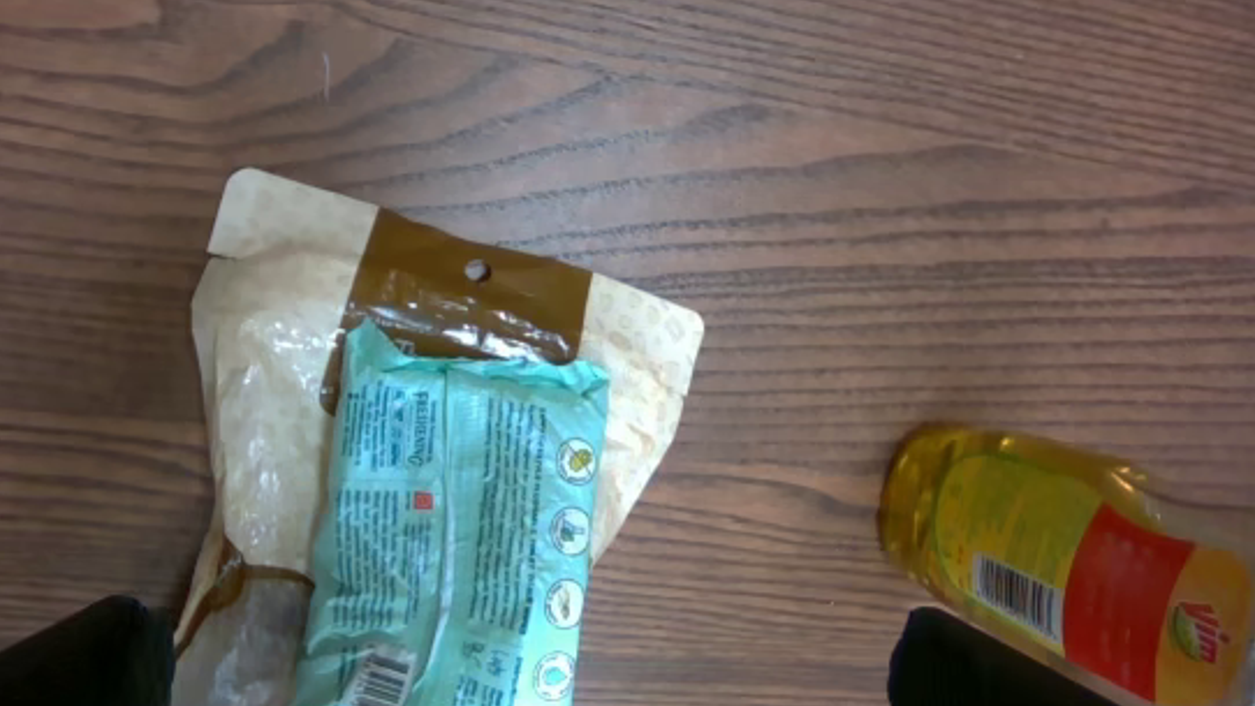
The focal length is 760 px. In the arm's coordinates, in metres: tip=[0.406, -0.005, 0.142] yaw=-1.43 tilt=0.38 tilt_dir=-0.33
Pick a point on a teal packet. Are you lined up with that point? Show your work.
Teal packet: at (464, 464)
Where the gripper would land: (446, 455)
Error right in the picture ≈ 0.005 m
Error up in the picture ≈ -0.003 m
Picture right, in the arm's axes = (cos(yaw), sin(yaw)) = (cos(-1.43), sin(-1.43)) = (0.140, -0.990)
Picture up, in the arm's axes = (-sin(yaw), cos(yaw)) = (0.990, 0.140)
Move = error right × picture right + error up × picture up = 0.005 × (0.140, -0.990) + (-0.003) × (0.990, 0.140) = (-0.002, -0.005) m
Goal = tip + move = (0.406, -0.005) + (-0.002, -0.005) = (0.404, -0.010) m
Distance to move = √((-0.002)² + (-0.005)²) = 0.005 m
Lined up (within 0.02 m)? 0.005 < 0.02, so yes
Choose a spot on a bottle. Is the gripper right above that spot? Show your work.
Bottle: at (1031, 528)
Where the gripper would land: (446, 455)
Error right in the picture ≈ 0.172 m
Error up in the picture ≈ -0.026 m
Picture right, in the arm's axes = (cos(yaw), sin(yaw)) = (cos(-1.43), sin(-1.43)) = (0.140, -0.990)
Picture up, in the arm's axes = (-sin(yaw), cos(yaw)) = (0.990, 0.140)
Move = error right × picture right + error up × picture up = 0.172 × (0.140, -0.990) + (-0.026) × (0.990, 0.140) = (-0.002, -0.174) m
Goal = tip + move = (0.406, -0.005) + (-0.002, -0.174) = (0.404, -0.179) m
Distance to move = √((-0.002)² + (-0.174)²) = 0.174 m
Lined up (within 0.02 m)? 0.174 ≥ 0.02, so no
